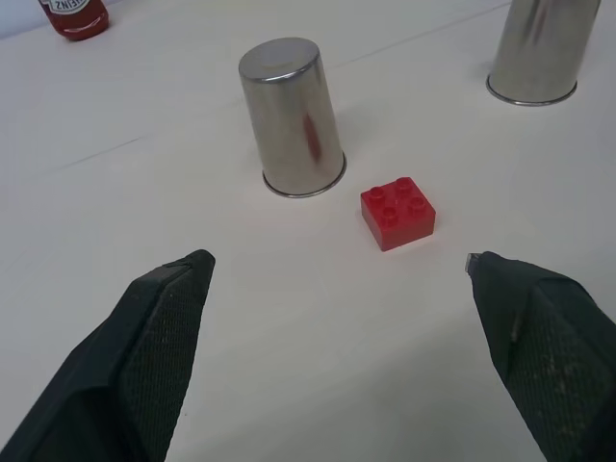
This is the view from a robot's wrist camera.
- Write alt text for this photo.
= Two dark gripper fingers reach over a white surface holding a small red toy brick and shiny metal cylinders.
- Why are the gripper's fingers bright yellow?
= They aren't yellow; they're dark, nearly black.
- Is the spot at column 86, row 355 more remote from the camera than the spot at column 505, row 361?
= No
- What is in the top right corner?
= It is a shiny silver metal cylinder, partly cut off by the edge of the picture.
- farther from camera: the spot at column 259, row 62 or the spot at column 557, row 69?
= spot at column 557, row 69
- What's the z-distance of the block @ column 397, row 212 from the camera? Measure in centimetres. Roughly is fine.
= 20
